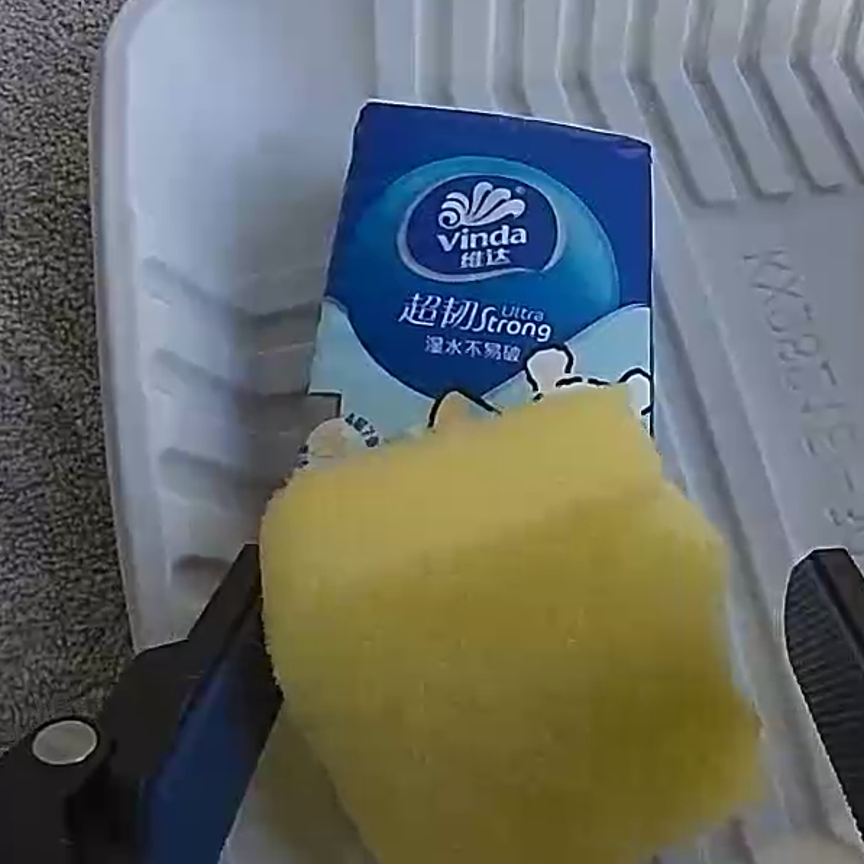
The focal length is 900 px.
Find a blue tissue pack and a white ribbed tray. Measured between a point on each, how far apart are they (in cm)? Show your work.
Blue tissue pack: pixel (494, 243), depth ≈ 13.7 cm
White ribbed tray: pixel (801, 74), depth ≈ 20.1 cm
Gap across the image ≈ 8.5 cm
Depth gap = 20.1 − 13.7 = 6.4 cm
Distance = √(gap across the image² + depth gap²) = √(8.5² + 6.4²) = 10.6 cm
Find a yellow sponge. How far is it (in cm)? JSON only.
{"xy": [494, 610], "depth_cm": 9.6}
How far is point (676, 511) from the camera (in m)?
0.10
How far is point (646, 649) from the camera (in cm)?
10.0
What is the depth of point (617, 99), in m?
0.19
